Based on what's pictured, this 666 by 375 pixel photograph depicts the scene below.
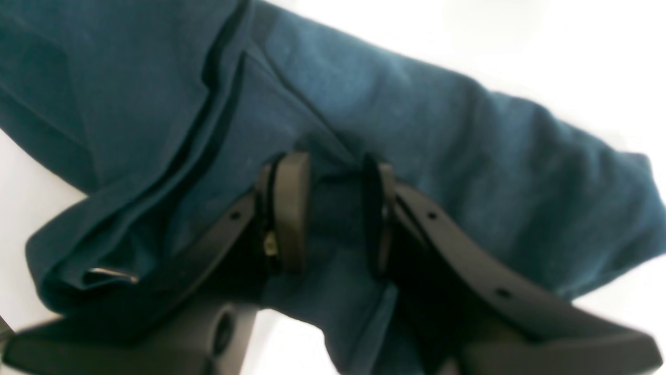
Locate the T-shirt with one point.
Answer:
[443,146]

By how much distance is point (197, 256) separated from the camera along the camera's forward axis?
68mm

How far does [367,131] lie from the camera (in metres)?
0.127

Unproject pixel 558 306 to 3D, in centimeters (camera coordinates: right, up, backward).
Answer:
(4.2, -2.2, -5.2)

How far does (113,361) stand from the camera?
0.042m

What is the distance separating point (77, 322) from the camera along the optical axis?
0.160ft

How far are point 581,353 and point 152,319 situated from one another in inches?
2.67

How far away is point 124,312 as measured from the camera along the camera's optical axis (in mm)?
51

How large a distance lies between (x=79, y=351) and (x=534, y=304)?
75 mm

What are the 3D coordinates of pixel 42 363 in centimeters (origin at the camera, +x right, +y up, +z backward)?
(-4.4, -2.7, -4.3)

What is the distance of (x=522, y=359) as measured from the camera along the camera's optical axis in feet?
0.134

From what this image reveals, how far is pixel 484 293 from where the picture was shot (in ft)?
0.181

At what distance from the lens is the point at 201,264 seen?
0.214 feet
